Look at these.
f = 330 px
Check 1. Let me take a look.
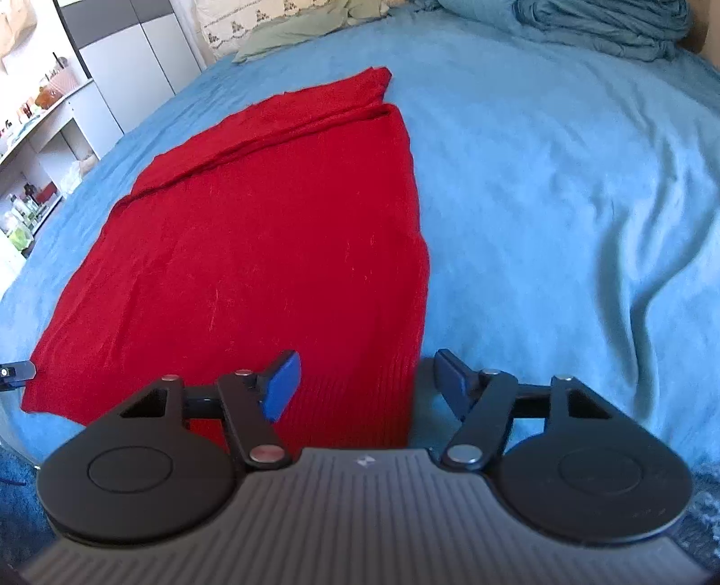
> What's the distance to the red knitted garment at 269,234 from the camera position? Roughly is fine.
Roughly 25cm.
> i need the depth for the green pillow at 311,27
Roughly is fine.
Roughly 102cm.
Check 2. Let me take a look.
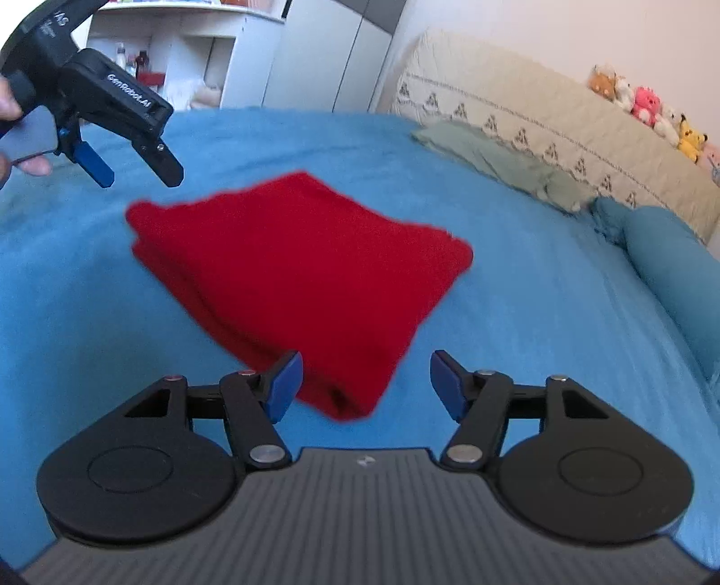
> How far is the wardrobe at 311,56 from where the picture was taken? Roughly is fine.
Roughly 120cm.
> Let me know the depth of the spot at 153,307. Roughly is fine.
Roughly 19cm.
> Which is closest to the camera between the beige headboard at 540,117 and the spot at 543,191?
The spot at 543,191.
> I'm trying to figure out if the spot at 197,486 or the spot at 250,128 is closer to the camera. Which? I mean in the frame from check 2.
The spot at 197,486.
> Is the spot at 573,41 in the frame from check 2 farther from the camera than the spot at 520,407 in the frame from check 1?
Yes.
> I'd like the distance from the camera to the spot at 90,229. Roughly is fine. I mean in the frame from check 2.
Roughly 23cm.
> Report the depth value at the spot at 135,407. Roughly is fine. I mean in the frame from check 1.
Roughly 7cm.
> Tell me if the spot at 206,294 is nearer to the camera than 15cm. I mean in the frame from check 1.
No.
